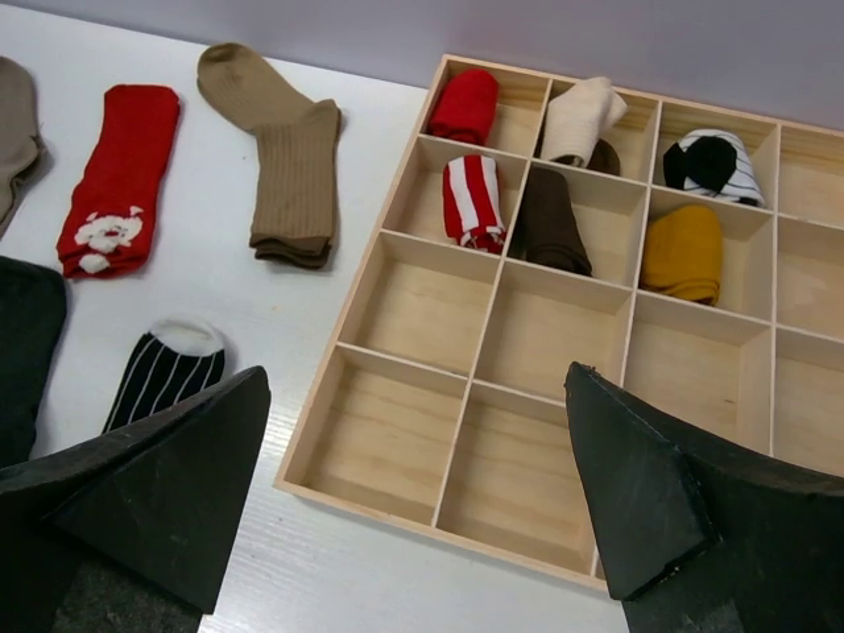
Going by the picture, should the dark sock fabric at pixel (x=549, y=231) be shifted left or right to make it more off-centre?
Right.

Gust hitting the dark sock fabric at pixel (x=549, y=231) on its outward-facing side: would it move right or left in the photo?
Left.

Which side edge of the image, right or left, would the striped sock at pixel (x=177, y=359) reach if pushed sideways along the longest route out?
Right.

